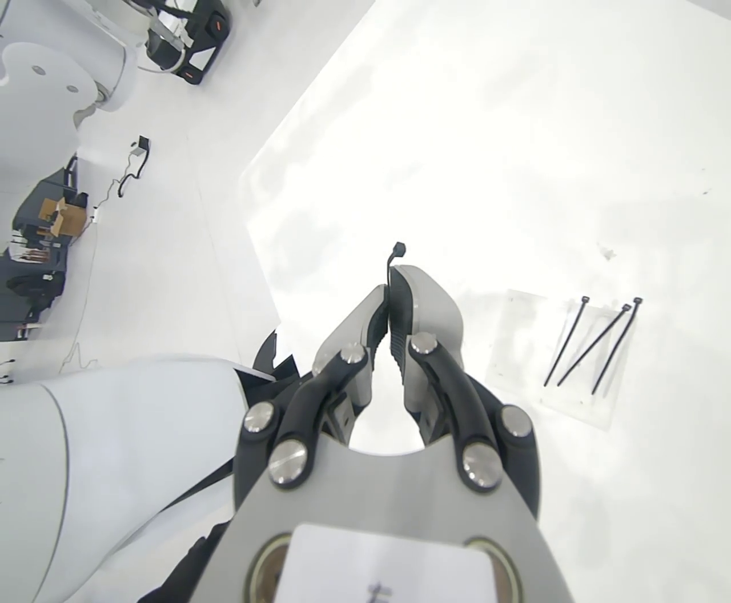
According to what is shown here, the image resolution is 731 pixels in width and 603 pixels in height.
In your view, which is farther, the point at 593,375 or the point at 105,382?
the point at 105,382

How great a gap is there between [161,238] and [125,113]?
79.71 inches

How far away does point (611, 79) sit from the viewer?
25.2 centimetres

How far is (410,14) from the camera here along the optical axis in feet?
1.239

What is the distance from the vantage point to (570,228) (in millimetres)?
253

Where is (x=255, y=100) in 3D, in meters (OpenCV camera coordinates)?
(-0.924, -1.273, 1.780)

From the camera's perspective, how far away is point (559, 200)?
10.24 inches

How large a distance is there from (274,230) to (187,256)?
2.059m

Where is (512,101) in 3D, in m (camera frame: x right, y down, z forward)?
(0.145, -0.209, 0.295)

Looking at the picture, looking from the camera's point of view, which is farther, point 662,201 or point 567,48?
point 567,48

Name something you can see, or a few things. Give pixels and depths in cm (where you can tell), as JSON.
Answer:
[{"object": "tabletop", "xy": [514, 143], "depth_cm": 28.8}, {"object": "clear rectangular plastic sheet", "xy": [514, 355]}, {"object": "thin black plastic zip tie", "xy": [394, 256]}]

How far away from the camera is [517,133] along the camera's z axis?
0.288 m

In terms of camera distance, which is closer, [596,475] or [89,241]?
[596,475]

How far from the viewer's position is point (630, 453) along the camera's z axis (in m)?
0.213

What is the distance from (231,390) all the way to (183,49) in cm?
278.4

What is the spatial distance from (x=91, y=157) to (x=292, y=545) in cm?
547.4

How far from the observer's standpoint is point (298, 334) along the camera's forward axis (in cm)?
41.1

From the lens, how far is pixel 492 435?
0.062m
